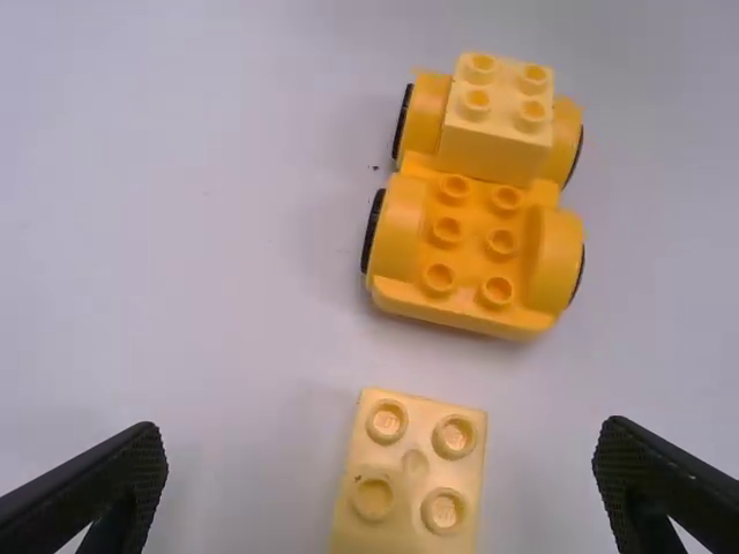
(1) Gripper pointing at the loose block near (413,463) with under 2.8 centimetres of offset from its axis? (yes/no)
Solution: yes
